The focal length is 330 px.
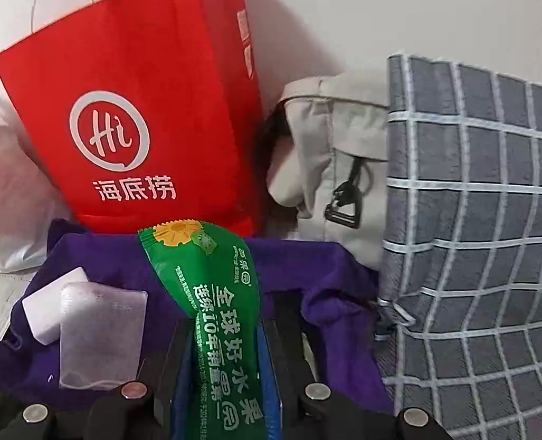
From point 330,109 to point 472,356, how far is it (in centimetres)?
23.5

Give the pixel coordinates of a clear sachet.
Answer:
(101, 336)

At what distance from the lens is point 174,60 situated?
0.21 m

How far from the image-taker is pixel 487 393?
189 mm

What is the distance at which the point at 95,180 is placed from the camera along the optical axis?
298 millimetres

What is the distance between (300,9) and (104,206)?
0.30 metres

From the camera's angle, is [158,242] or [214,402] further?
[158,242]

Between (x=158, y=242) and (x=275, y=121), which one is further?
(x=275, y=121)

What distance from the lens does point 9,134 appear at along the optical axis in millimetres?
330

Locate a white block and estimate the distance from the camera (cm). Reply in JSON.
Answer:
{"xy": [51, 310], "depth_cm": 25.7}

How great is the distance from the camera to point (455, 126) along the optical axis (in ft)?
0.60

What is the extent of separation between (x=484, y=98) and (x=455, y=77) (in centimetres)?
2.7

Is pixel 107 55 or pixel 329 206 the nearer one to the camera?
pixel 107 55

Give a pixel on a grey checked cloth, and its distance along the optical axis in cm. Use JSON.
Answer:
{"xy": [500, 231], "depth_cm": 20.1}

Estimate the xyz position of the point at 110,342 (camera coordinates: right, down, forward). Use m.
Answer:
(-0.144, 0.111, 0.253)

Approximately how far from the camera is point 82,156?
27.9 centimetres

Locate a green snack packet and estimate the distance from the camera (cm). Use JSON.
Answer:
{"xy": [220, 352], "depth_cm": 9.9}

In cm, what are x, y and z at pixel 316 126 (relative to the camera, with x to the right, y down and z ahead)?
(3.8, -7.7, 25.8)

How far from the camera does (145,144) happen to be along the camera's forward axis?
0.26 m

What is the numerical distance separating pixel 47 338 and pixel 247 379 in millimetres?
271

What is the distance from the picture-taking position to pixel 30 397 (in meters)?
0.20

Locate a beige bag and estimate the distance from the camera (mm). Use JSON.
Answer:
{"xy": [331, 162], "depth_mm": 275}

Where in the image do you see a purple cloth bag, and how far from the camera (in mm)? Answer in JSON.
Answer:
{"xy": [325, 289], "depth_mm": 254}
